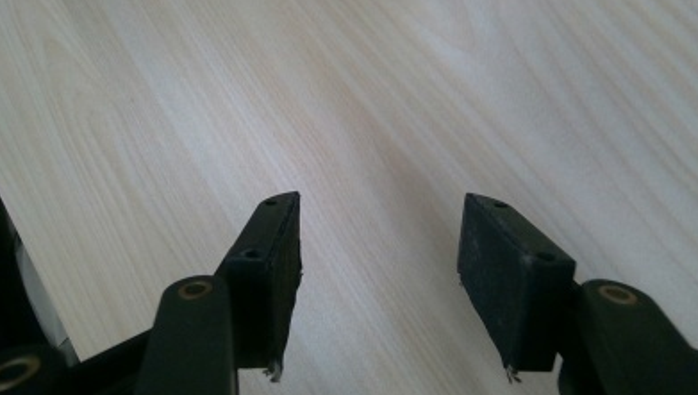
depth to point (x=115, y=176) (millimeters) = 191
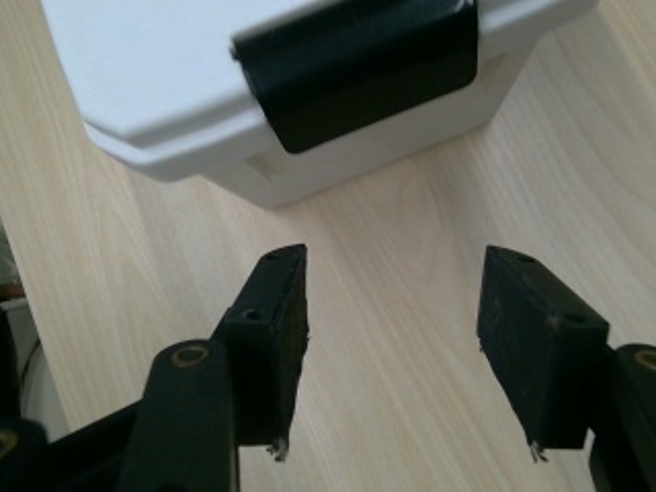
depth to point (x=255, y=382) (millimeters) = 74
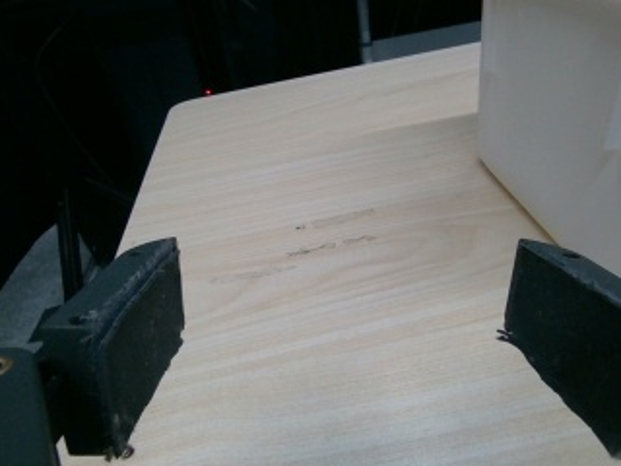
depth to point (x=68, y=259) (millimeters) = 1047
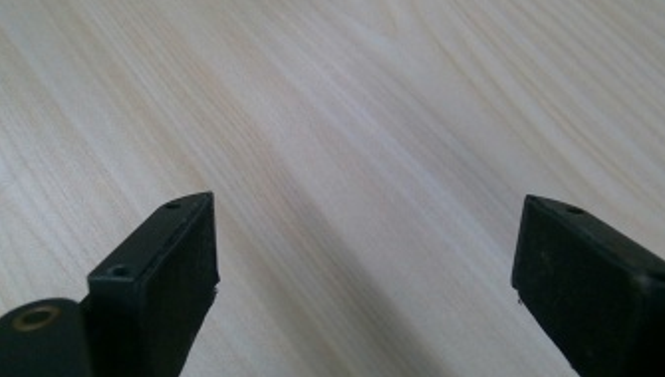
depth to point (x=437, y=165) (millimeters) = 177
